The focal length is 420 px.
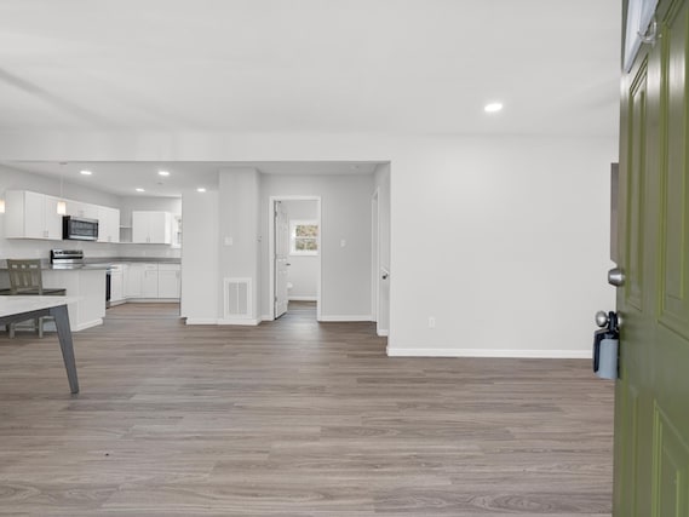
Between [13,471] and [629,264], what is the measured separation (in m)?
2.77

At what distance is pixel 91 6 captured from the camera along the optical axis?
2.18 m

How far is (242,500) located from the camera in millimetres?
1856

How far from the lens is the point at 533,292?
446cm

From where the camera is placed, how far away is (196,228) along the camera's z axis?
6272 millimetres

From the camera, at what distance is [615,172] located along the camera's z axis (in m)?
4.48

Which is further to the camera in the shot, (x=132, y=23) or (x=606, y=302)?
(x=606, y=302)

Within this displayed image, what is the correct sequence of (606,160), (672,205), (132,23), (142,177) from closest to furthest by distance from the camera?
(672,205) < (132,23) < (606,160) < (142,177)

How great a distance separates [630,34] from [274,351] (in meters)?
4.10

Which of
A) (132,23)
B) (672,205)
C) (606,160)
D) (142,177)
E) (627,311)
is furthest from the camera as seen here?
(142,177)

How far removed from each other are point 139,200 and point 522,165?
7.97 m

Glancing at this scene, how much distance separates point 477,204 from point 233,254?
345 cm

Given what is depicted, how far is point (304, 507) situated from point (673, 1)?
2.03 m

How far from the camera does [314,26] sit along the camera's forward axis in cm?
239

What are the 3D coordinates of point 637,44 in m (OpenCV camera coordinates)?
(0.73, -0.53, 1.05)

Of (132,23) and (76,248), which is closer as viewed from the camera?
(132,23)

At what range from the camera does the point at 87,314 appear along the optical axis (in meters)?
5.85

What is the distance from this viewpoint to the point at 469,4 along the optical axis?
220cm

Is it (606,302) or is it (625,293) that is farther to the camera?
(606,302)

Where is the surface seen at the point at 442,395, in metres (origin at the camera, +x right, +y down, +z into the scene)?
(0.75, 1.05, 3.22)

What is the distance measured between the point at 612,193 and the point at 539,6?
2.90 metres

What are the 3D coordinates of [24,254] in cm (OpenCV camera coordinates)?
(-516, -6, 670)

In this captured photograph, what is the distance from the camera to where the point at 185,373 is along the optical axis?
3.74 m
